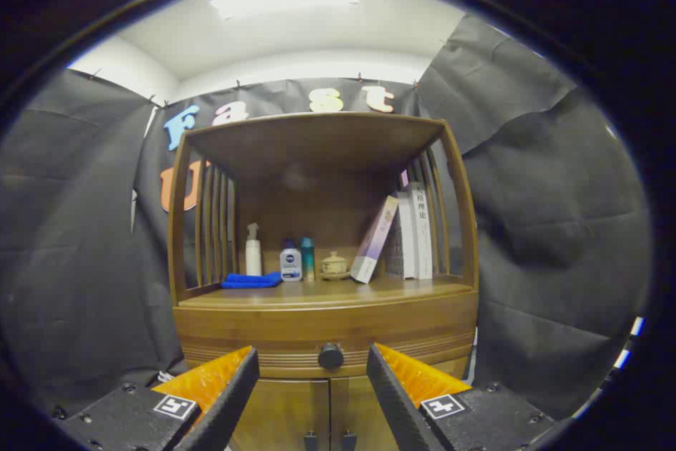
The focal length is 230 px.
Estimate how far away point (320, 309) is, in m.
0.34
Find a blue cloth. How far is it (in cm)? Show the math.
Pixel: (238, 280)
Edges: (223, 282), (281, 279)
Size in pixels = sqrt((281 - 223)**2 + (282 - 279)**2) = 58 px
True size ~ 14.8 cm
Distance from the camera = focal length * true size / size in pixels = 230 * 14.8 / 58 = 58.7 cm
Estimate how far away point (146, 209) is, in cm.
92.4
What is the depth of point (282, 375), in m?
0.33
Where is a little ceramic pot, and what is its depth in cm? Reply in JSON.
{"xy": [333, 269], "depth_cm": 61.6}
